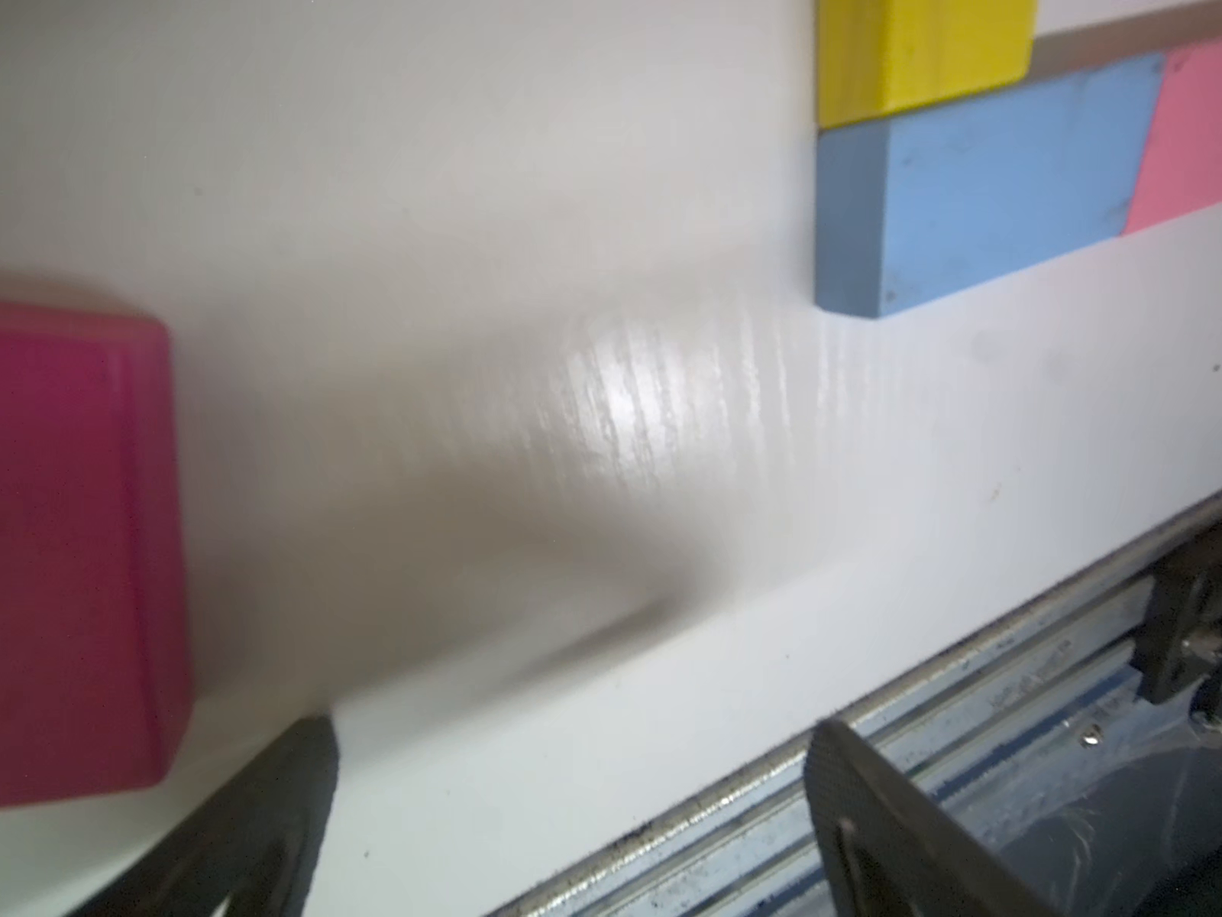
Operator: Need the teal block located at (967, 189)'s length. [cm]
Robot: 6.0 centimetres
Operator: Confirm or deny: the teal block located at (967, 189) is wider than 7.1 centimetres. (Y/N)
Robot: N
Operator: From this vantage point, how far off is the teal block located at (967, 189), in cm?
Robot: 8.2 centimetres
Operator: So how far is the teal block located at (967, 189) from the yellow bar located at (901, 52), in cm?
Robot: 2.4 centimetres
